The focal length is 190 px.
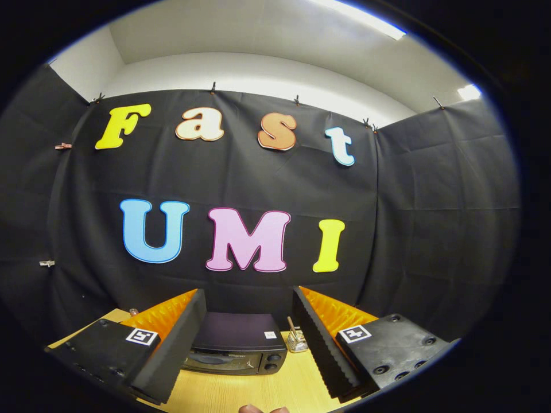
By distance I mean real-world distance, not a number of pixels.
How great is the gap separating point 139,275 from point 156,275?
0.292 feet

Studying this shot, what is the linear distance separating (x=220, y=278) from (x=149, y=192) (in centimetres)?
52.1

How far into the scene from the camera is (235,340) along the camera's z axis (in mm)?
397

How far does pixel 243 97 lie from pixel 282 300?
46.91 inches

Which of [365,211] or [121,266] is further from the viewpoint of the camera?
[365,211]

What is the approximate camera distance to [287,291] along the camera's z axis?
2.557 ft

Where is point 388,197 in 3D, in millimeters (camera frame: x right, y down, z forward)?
(680, -66, 953)

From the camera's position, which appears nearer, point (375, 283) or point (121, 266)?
point (121, 266)

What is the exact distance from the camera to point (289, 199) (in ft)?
2.697

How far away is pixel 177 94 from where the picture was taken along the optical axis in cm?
70.6

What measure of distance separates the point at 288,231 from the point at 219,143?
545 mm

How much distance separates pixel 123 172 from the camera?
0.612 metres

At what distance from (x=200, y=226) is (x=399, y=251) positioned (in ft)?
3.377

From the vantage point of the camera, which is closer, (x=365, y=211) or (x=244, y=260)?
(x=244, y=260)

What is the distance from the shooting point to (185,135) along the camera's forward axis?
0.709 metres

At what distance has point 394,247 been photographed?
33.92 inches

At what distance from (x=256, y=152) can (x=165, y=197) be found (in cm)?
46.1

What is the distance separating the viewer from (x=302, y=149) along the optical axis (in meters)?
0.872

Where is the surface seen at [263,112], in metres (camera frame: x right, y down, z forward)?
(-0.047, -0.549, 0.828)

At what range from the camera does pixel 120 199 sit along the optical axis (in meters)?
0.602

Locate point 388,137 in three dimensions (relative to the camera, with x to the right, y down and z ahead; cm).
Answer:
(77.6, -52.1, 97.3)
